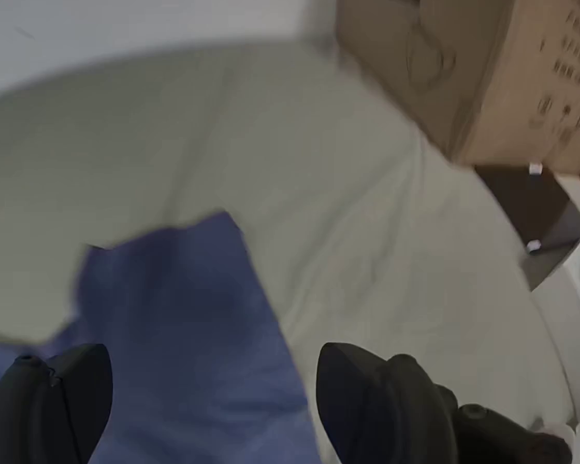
**Question:** Pixel (24, 132) is how far from pixel (25, 42)? Use cm. Format: JSON
**Answer:** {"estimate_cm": 47.6}

**Question:** Pixel (235, 342) is how far from pixel (202, 307)? Use cm. Format: JSON
**Answer:** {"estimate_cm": 4.1}

**Question:** Pixel (105, 306) is how far from pixel (290, 365)? Use cm. Format: JSON
**Answer:** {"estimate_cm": 16.8}

**Question:** How far does pixel (24, 132) lie from the point of view of this shot? Use cm. Format: JSON
**Answer:** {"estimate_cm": 37.2}

**Question:** Report the depth value at pixel (105, 306). Use cm. Format: JSON
**Answer:** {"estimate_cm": 21.8}

**Question:** Judging by depth only, is pixel (290, 365) nearer to the viewer than pixel (25, 42)? Format: JSON
**Answer:** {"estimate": true}

**Question:** What's the z-distance of pixel (235, 342) from the camera? Use cm. Format: JSON
**Answer:** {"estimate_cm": 22.0}

